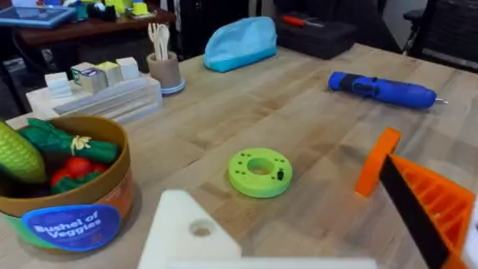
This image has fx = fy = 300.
The real-world width of the screwdriver @ (381, 88) is close to 4.4cm.
The camera is separated from the bucket @ (62, 204) by 26.2cm.
The bucket @ (62, 204) and the screwdriver @ (381, 88) sit about 58.1cm from each other.
